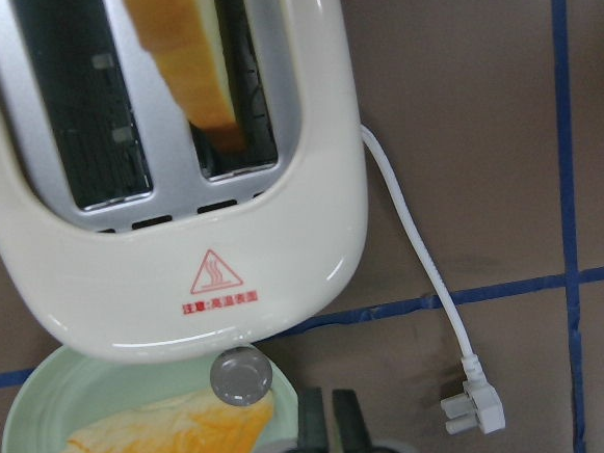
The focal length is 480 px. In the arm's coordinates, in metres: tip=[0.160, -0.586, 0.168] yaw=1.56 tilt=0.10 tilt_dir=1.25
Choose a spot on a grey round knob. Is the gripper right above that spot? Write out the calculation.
Grey round knob: at (240, 375)
Going straight down, the gripper lands at: (286, 302)
Error right in the picture ~ -0.028 m
Error up in the picture ~ 0.004 m
Picture right, in the arm's axes = (cos(yaw), sin(yaw)) = (cos(1.56), sin(1.56)) = (0.011, 1.000)
Picture up, in the arm's axes = (-sin(yaw), cos(yaw)) = (-1.000, 0.011)
Move = error right * picture right + error up * picture up = -0.028 * (0.011, 1.000) + 0.004 * (-1.000, 0.011) = (-0.004, -0.028) m
Target = tip + move = (0.160, -0.586) + (-0.004, -0.028) = (0.156, -0.614) m
Length of the move = sqrt((-0.004)**2 + (-0.028)**2) = 0.028 m
Lined up (within 0.02 m)? 0.028 >= 0.02, so no
